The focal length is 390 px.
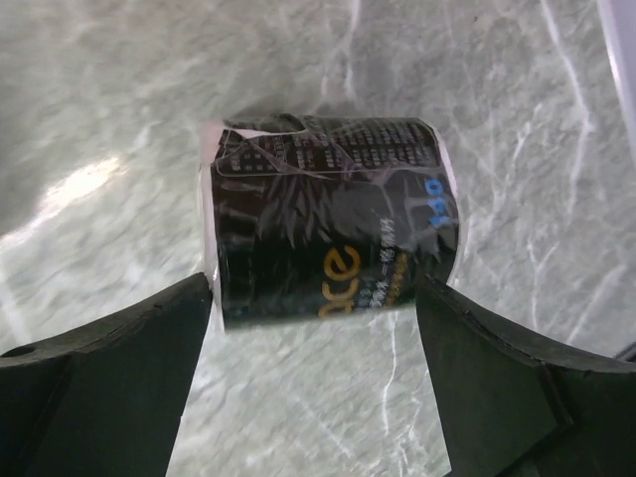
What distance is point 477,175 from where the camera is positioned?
0.887ft

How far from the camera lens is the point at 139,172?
0.713 feet

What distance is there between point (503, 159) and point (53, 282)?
0.970ft

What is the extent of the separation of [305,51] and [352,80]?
3.2 cm

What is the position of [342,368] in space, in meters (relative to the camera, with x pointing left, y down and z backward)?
(-0.012, 0.096, -0.284)

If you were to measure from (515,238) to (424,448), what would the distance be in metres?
0.19

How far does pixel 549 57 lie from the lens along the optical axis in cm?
26.1

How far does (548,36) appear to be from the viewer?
257 mm

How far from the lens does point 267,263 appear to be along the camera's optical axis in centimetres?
14.2

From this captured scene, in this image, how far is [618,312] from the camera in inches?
13.41

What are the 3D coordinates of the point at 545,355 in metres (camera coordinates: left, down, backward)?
(-0.041, 0.022, -0.073)

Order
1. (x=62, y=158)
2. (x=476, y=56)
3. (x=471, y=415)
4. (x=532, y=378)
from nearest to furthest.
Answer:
(x=532, y=378), (x=471, y=415), (x=62, y=158), (x=476, y=56)

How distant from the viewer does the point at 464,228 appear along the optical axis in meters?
0.28

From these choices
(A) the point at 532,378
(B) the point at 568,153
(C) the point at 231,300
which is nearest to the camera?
(A) the point at 532,378

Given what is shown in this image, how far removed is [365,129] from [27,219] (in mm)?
187

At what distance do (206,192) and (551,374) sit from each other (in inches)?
4.71

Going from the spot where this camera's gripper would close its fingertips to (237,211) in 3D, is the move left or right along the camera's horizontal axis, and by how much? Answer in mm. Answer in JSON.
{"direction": "left", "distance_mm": 26}

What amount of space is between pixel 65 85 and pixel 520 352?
23.3 cm

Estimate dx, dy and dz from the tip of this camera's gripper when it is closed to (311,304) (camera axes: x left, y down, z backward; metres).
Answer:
(0.000, 0.009, -0.006)

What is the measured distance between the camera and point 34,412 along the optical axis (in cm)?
6.2

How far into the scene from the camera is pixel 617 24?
10.53 inches

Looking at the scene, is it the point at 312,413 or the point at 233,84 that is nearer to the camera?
the point at 233,84

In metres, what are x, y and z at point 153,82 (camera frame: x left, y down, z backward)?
(0.092, -0.082, -0.207)

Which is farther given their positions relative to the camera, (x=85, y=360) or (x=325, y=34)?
(x=325, y=34)

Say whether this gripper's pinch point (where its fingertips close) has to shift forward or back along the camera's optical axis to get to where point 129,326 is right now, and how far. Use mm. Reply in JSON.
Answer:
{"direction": "back", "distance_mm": 57}

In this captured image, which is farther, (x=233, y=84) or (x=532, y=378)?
(x=233, y=84)

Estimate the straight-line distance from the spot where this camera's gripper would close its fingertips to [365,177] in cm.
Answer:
4.7
